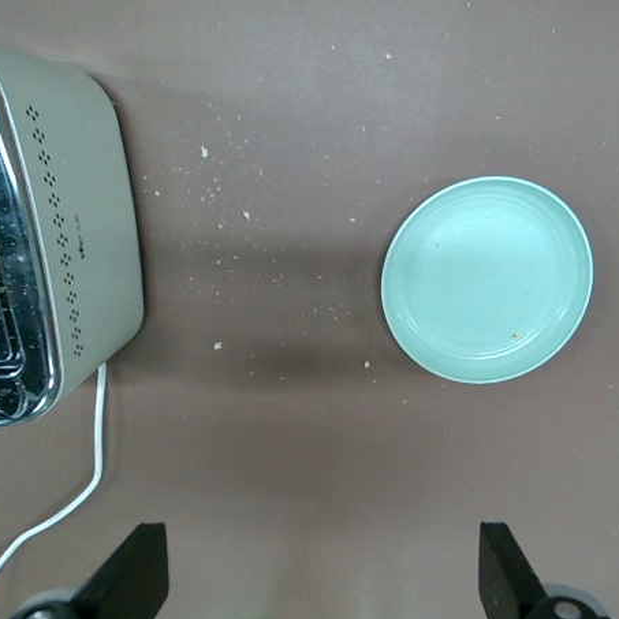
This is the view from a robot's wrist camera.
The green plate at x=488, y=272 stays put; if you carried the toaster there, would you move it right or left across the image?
right

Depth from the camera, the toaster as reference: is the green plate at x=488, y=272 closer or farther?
farther

